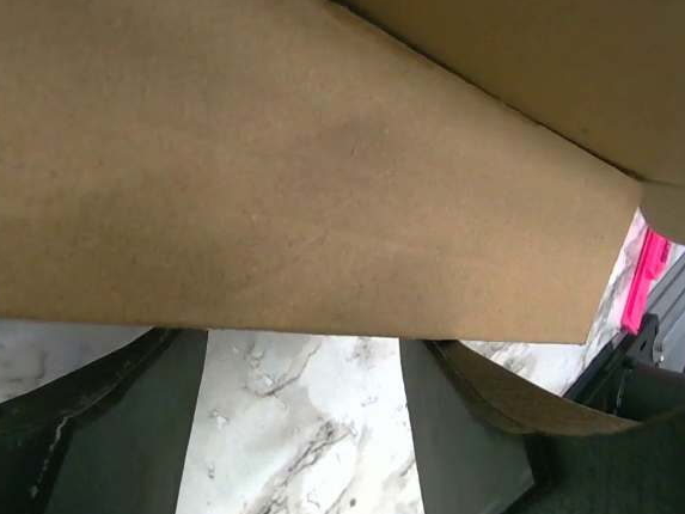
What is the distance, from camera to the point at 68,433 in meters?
0.066

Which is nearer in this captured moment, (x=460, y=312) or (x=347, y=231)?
(x=347, y=231)

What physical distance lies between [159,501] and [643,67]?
0.117 m

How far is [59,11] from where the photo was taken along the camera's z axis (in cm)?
6.2

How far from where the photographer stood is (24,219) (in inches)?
2.62

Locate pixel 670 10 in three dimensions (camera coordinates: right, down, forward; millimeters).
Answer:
(40, -30, 63)

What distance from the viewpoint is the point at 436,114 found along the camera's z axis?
0.322ft

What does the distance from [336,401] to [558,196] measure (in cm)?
13.7

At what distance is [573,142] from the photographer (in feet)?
0.406

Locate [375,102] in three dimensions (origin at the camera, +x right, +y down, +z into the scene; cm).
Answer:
(0.6, -2.7, 9.0)

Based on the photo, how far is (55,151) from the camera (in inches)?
2.60

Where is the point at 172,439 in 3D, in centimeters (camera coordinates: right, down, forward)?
(-3.7, 4.0, 11.2)

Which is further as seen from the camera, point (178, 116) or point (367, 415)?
point (367, 415)

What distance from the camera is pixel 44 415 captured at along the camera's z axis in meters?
0.071

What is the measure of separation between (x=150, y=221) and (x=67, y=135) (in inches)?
0.64

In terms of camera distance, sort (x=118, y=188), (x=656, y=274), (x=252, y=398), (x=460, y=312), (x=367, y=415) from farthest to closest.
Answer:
(x=656, y=274) > (x=367, y=415) > (x=252, y=398) > (x=460, y=312) > (x=118, y=188)

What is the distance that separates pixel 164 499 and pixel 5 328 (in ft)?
0.223

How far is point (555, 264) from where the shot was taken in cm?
13.8

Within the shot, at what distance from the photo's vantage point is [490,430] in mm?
70

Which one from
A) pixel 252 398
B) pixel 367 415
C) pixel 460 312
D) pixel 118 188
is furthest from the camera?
pixel 367 415

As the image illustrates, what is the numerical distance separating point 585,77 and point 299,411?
0.546ft

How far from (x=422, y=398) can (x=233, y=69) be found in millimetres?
79

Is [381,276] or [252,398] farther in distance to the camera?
[252,398]
